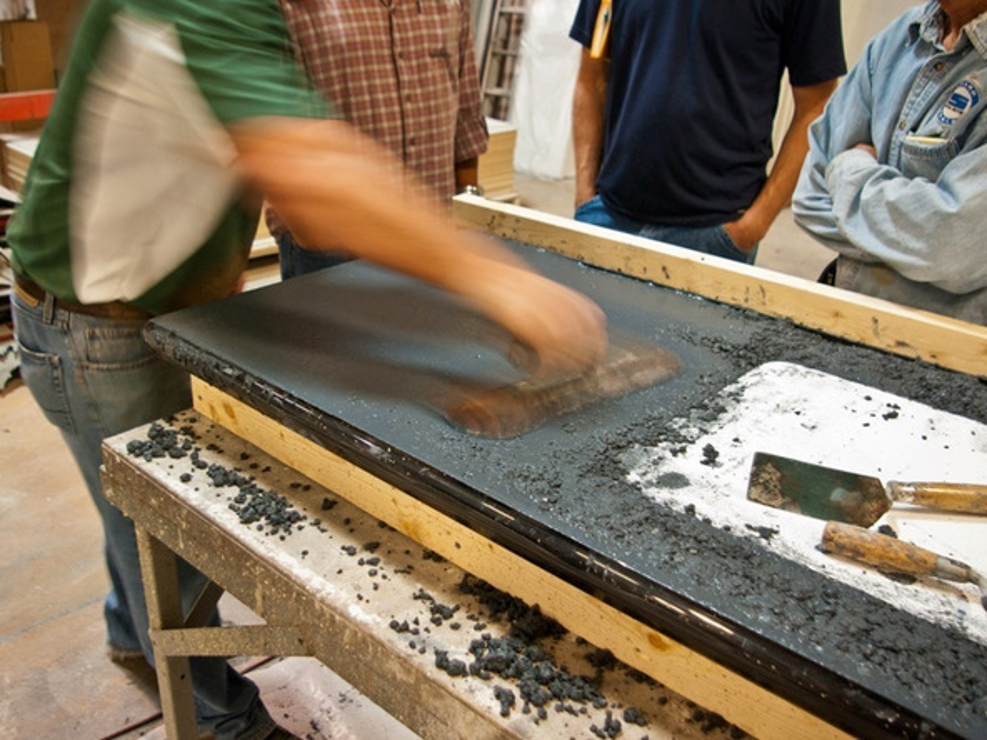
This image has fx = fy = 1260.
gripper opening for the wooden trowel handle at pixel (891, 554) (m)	0.04
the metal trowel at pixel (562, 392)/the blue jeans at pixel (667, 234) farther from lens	blue jeans
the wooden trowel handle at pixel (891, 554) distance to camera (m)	1.52
